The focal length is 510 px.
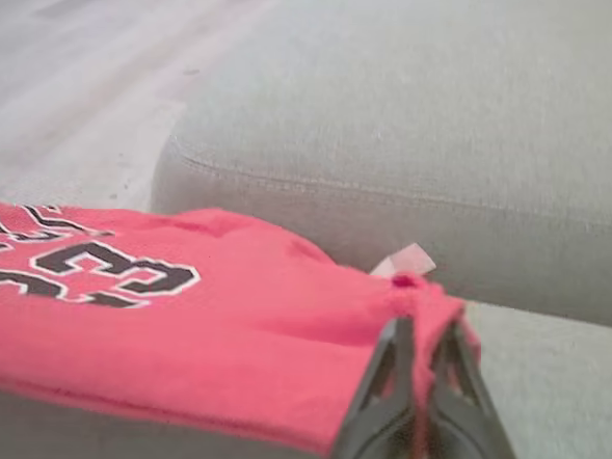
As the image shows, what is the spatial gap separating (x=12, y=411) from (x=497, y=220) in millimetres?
304

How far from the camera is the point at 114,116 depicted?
1173 millimetres

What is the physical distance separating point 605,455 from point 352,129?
304mm

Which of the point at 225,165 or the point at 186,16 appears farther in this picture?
the point at 186,16

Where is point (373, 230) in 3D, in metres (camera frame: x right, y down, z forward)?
(0.051, 0.000, 0.389)

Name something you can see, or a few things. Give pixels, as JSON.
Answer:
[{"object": "red jersey", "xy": [60, 313]}]

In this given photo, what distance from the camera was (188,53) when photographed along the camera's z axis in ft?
4.609

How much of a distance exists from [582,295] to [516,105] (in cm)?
17.1

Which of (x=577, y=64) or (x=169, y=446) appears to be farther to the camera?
(x=577, y=64)

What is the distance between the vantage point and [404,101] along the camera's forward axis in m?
0.432

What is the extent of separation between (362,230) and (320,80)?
0.149 metres

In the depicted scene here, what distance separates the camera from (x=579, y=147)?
1.248 ft

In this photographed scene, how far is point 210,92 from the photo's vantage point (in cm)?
48.0

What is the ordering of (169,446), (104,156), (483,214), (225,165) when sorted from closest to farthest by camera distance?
(169,446)
(483,214)
(225,165)
(104,156)

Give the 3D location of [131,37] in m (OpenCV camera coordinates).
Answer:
(-0.433, -0.484, 1.485)

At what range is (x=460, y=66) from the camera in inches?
18.32

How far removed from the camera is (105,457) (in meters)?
0.191

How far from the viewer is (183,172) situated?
0.436m
